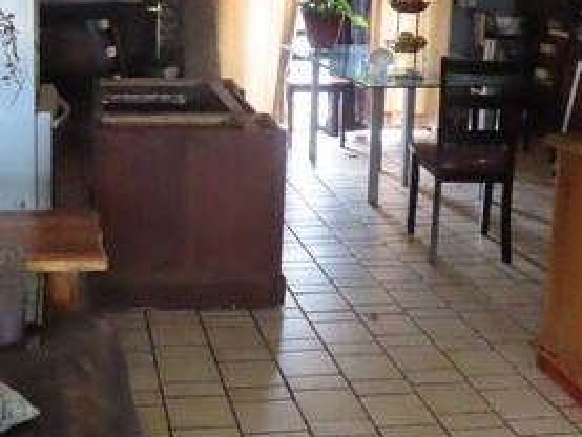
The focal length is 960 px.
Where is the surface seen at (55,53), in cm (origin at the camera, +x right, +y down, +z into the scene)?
(-135, -95, 543)

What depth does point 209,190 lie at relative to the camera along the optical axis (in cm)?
353

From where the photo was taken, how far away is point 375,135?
5.07m

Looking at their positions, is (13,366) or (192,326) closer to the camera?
(13,366)

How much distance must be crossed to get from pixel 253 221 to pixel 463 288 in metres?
0.96

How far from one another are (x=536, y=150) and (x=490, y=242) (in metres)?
2.15

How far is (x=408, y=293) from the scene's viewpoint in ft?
12.8

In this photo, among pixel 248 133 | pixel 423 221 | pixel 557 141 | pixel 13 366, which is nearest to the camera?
pixel 13 366

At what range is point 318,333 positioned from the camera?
11.4ft

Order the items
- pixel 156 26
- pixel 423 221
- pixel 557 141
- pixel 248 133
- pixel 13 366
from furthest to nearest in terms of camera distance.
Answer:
pixel 156 26 > pixel 423 221 > pixel 248 133 > pixel 557 141 > pixel 13 366

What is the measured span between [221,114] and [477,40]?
375cm

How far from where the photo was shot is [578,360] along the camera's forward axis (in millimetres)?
3045

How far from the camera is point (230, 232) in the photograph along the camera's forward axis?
3587 millimetres

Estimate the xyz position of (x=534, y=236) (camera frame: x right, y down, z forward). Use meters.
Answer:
(1.16, 0.08, 4.68)

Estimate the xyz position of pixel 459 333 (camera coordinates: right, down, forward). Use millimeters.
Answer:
(601, 406, 3531)

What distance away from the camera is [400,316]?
366 centimetres

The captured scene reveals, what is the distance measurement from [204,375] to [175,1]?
12.4 ft

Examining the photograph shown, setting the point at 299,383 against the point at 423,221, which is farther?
the point at 423,221

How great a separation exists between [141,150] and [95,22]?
7.52 ft

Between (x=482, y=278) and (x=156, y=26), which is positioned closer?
(x=482, y=278)

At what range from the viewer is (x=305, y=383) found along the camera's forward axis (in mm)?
3080

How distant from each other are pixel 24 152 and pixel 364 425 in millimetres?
1427

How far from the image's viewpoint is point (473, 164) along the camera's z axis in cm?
433
